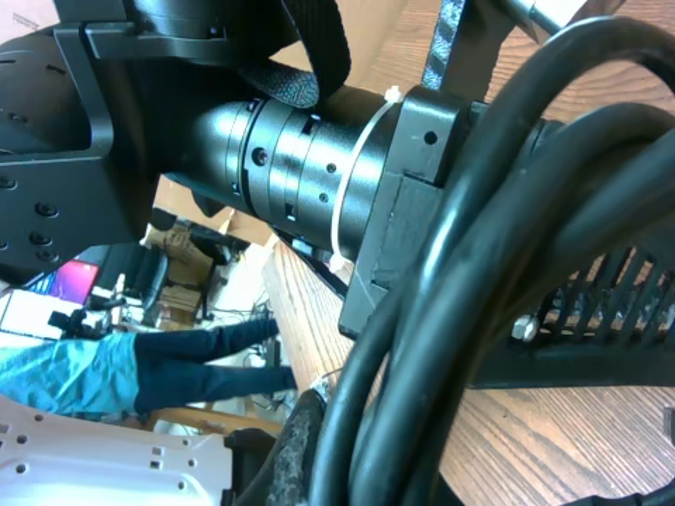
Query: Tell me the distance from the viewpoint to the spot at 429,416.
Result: 0.060 m
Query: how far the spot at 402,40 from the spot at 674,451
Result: 0.717 m
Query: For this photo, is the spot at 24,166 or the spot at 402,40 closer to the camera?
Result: the spot at 24,166
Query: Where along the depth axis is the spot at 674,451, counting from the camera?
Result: 0.268 m
